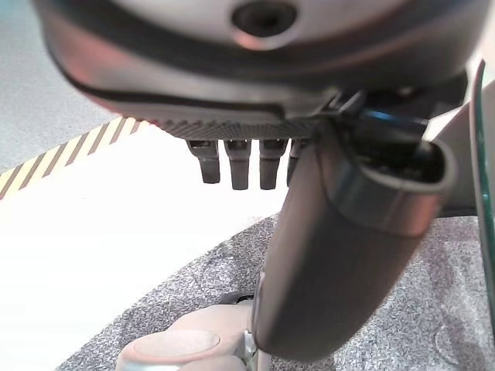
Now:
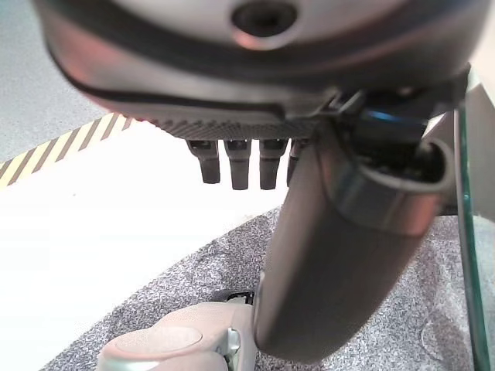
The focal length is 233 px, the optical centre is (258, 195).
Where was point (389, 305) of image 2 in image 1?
[401, 308]
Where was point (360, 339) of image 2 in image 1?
[373, 343]
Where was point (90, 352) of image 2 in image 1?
[100, 354]
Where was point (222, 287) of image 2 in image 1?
[231, 289]
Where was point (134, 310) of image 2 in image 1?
[144, 313]
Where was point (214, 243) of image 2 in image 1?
[222, 245]
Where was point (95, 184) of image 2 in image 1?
[104, 187]
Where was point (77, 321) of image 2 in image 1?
[88, 324]
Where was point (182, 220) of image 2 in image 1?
[191, 223]
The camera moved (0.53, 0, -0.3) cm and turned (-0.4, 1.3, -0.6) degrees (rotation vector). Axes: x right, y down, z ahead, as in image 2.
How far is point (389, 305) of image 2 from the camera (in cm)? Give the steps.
Same point in image 1: (401, 308)
Lens distortion: small
Without the rotation = (401, 308) rotated by (0.4, -1.3, 0.6) degrees = (392, 306)
Parallax in x = 392 - 389 = 3 px, too small to triangulate
Estimated depth ≈ 46.8 cm
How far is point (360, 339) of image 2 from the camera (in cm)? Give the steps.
Same point in image 1: (373, 343)
Lens distortion: small
Without the rotation = (373, 343) rotated by (0.4, -1.3, 0.6) degrees = (364, 340)
Parallax in x = 364 - 360 = 4 px, too small to triangulate
Estimated depth ≈ 44.1 cm
